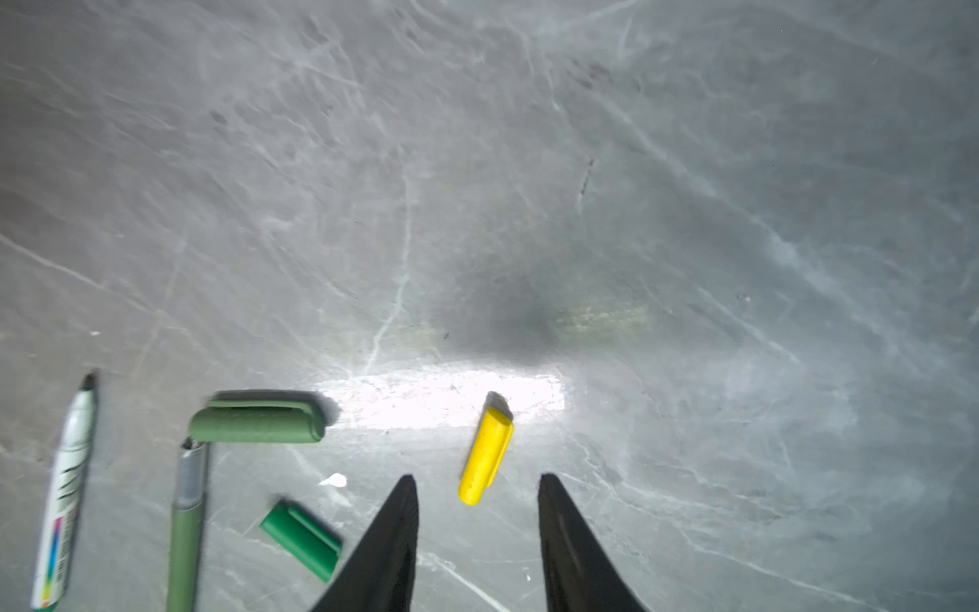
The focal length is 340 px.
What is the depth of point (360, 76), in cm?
13.2
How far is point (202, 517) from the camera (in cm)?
17.3
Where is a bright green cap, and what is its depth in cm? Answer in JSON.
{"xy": [301, 541], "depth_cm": 16.4}
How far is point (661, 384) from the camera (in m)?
0.15
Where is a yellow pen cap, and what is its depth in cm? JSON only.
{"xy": [487, 455], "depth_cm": 14.9}
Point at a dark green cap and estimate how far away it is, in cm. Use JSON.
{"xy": [258, 420], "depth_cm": 15.2}
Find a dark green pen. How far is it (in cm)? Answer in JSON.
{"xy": [184, 530], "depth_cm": 16.5}
